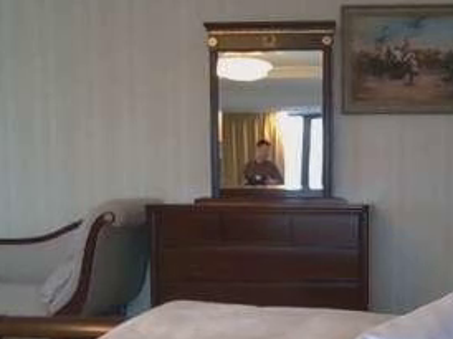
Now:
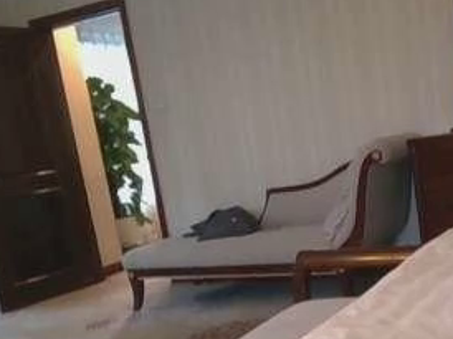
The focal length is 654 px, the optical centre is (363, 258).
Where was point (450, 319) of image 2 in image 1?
out of view
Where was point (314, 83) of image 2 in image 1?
[52, 132]
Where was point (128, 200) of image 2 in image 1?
out of view
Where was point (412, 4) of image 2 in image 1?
[167, 70]
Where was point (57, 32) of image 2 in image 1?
out of view
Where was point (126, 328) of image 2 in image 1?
out of view
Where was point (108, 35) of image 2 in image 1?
out of view
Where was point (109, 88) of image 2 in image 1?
out of view
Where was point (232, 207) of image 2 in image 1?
out of view
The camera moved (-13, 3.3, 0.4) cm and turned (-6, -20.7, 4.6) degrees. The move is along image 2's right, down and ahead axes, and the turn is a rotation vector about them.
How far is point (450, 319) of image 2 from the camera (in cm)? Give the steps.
Same point in image 1: out of view, so can't triangulate
Estimated depth ≈ 113.6 cm
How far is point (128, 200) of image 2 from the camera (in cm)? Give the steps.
Same point in image 1: out of view, so can't triangulate
Estimated depth ≈ 551.8 cm
